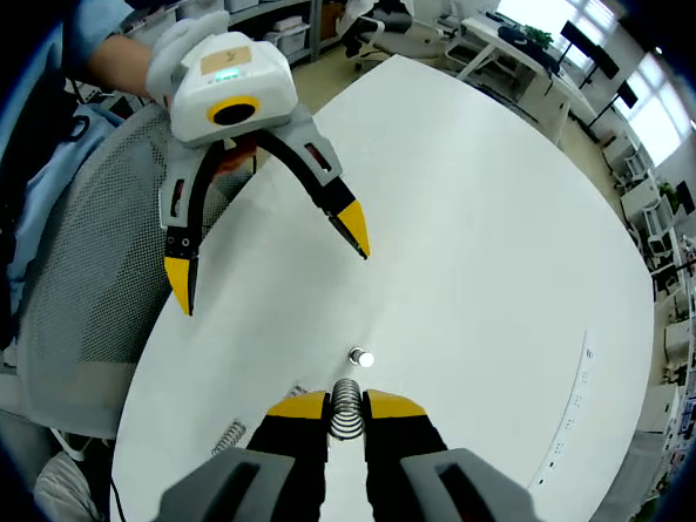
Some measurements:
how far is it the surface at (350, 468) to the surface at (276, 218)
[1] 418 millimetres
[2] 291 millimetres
2
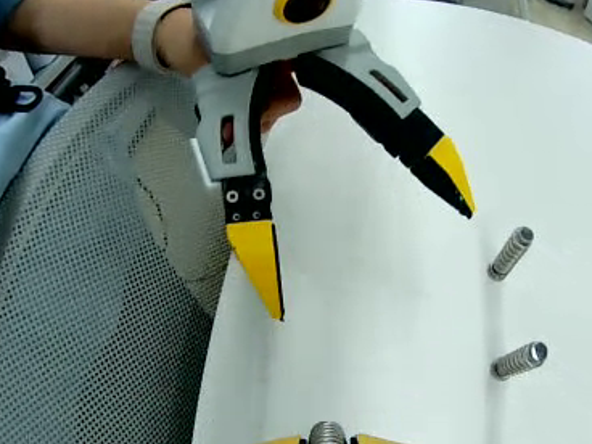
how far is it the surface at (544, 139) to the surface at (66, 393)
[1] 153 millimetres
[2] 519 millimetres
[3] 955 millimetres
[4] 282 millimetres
2
